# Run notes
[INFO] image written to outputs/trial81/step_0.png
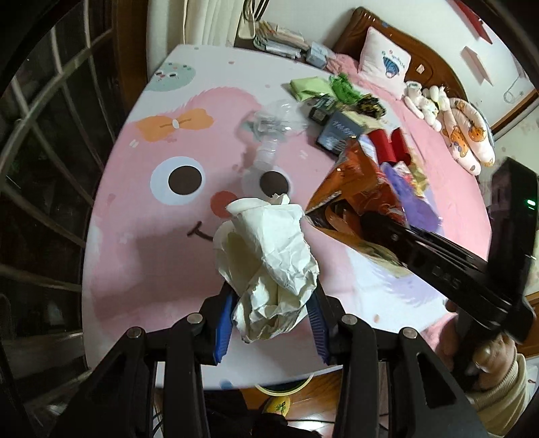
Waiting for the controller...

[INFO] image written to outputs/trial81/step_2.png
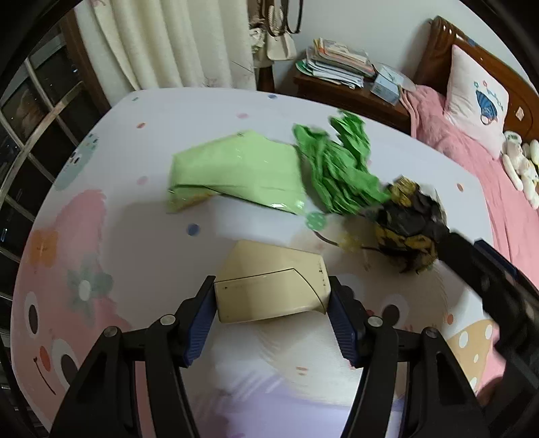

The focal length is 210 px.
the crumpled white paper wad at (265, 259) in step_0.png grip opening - 4.5 cm
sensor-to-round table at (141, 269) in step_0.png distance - 18.4 cm
